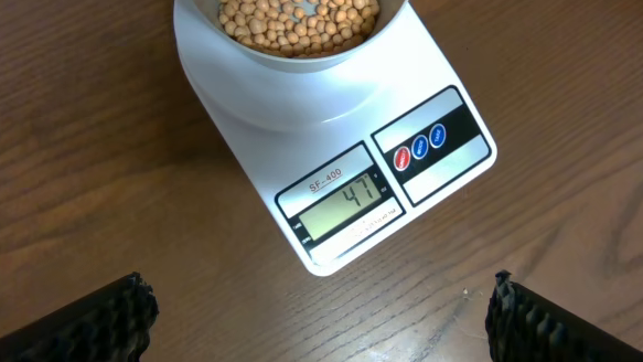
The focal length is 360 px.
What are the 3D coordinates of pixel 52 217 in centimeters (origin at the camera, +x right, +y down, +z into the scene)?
(-17.3, 2.4, 23.0)

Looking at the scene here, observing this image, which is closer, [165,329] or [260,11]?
[260,11]

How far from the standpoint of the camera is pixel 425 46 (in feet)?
0.773

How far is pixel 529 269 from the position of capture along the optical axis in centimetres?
24.9

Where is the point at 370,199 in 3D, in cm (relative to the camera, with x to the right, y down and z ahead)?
(3.1, 1.1, 22.9)

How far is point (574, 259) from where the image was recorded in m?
0.252

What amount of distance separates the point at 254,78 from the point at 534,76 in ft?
0.678

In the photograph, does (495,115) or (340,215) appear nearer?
(340,215)

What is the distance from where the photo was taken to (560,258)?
0.826 ft

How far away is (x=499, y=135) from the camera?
10.11 inches

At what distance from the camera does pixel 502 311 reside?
94 millimetres

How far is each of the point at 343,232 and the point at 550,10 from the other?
0.234 m

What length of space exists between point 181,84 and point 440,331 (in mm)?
243

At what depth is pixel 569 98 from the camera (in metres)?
0.264

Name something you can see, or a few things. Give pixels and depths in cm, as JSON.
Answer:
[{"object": "bowl", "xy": [298, 25], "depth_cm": 19.6}]

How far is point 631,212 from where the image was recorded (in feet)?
0.849

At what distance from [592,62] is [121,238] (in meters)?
0.362

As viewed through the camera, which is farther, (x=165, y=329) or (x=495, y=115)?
(x=495, y=115)
